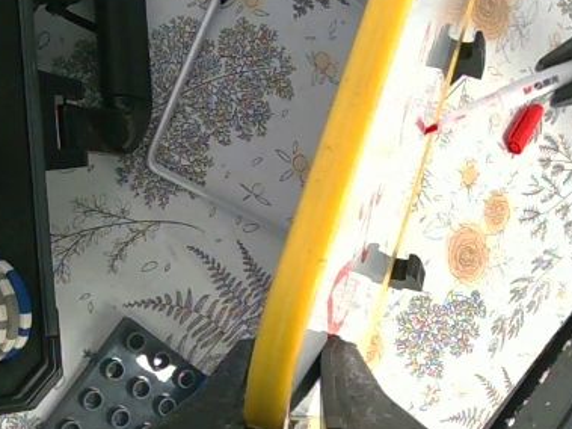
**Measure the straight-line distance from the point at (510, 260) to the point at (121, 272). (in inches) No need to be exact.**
11

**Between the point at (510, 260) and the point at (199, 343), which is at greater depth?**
point at (510, 260)

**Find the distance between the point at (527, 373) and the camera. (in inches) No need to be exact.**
19

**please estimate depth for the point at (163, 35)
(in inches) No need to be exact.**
13

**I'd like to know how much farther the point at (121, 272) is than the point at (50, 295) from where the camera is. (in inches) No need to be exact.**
3

